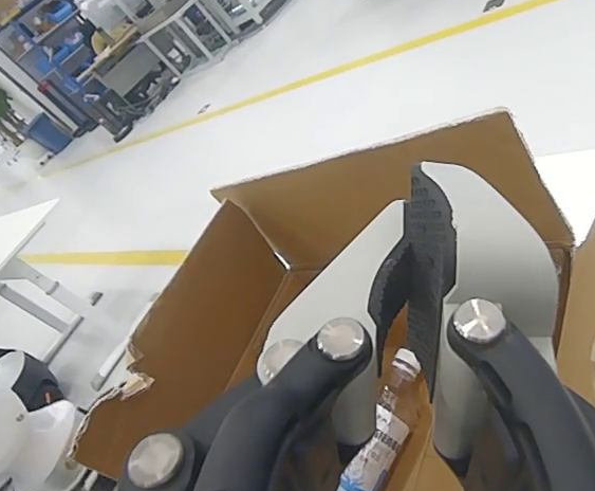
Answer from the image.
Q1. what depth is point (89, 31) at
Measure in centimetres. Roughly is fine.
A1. About 556 cm

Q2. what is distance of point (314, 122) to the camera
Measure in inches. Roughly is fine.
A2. About 112 in

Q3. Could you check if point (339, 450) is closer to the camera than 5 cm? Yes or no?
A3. No

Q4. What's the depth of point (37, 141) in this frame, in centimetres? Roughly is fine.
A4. About 622 cm

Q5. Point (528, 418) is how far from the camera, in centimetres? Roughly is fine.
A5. About 7 cm

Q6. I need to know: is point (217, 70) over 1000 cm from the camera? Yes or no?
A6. No

